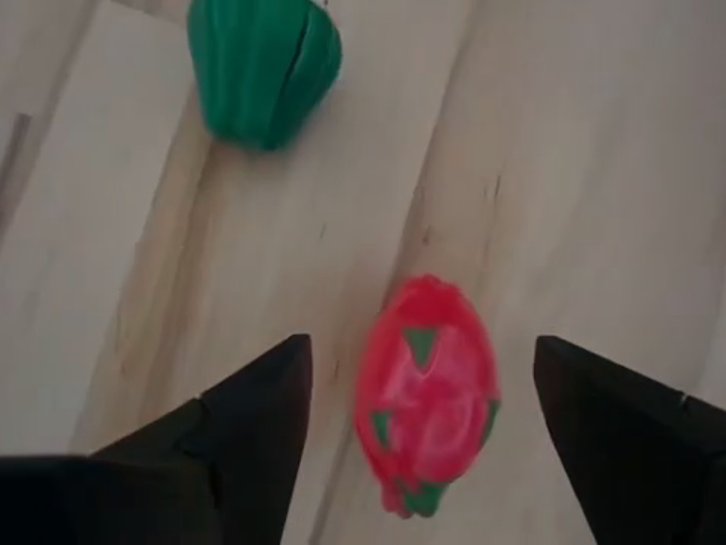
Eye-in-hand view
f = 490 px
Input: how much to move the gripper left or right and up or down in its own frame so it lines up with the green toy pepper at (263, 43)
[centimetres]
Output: left: 4.6 centimetres; up: 7.2 centimetres
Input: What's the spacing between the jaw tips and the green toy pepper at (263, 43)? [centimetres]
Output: 11.0 centimetres
